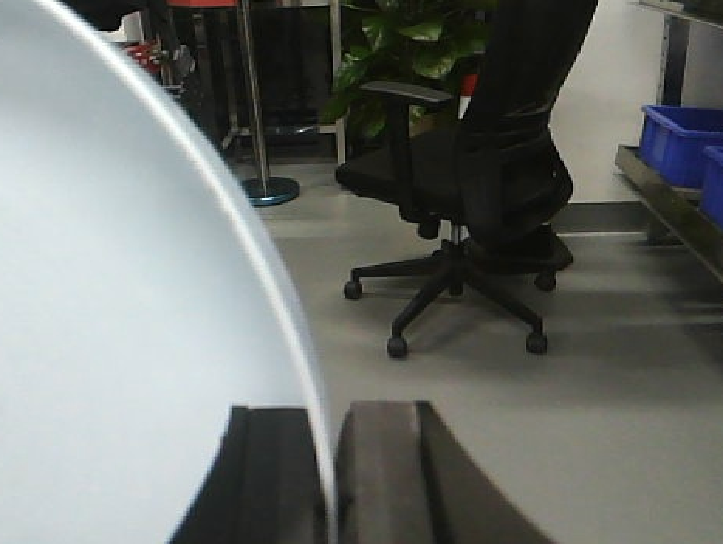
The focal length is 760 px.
<question>Hey, which is nearer the camera, the spot at pixel 90,107 or the white plate at 16,333?</question>
<answer>The nearer one is the spot at pixel 90,107.</answer>
<question>Roughly how far is the spot at pixel 5,332 from the white plate at 16,333 in the actual scene?</question>
<answer>I get 0.1 inches.</answer>
<question>The spot at pixel 499,222 is it farther from camera than the spot at pixel 689,41?</question>
<answer>no</answer>
<question>Does the spot at pixel 226,273 lie farther from the camera than the spot at pixel 474,346?</question>
<answer>no</answer>
